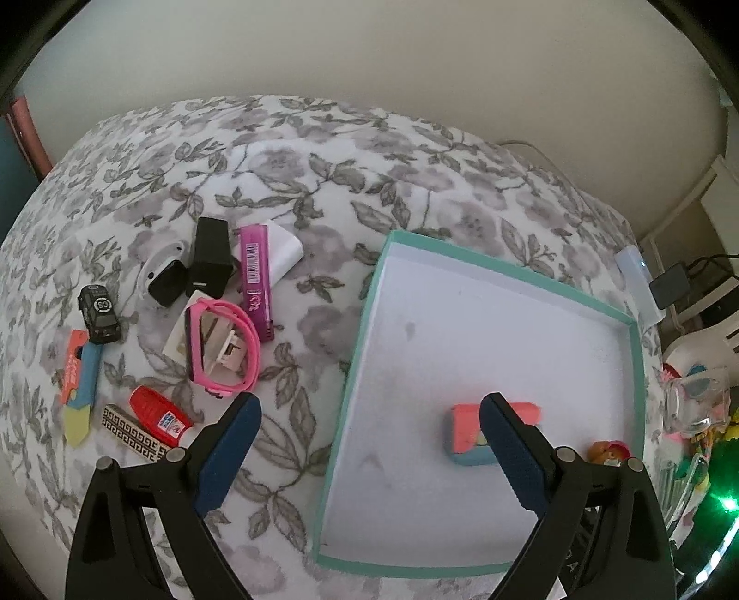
(1) Which is the more distant of the point at (296, 322) and the coral-and-blue toy block at (467, 434)? Tell me briefly.
Solution: The point at (296, 322) is the more distant one.
(2) what is distance of the black box at (211, 263) to the camera
Report lengths in centimeters. Tell me briefly.
Solution: Maybe 17.1 centimetres.
(3) how far away is the teal-rimmed white tray at (365, 319) from the camera in this shot
Report lengths in centimeters. Tell me briefly.
Solution: Looks like 18.1 centimetres.
(4) what depth is the red bottle at (157, 416) at
Report lengths in centimeters. Tell me briefly.
Solution: 14.6 centimetres.
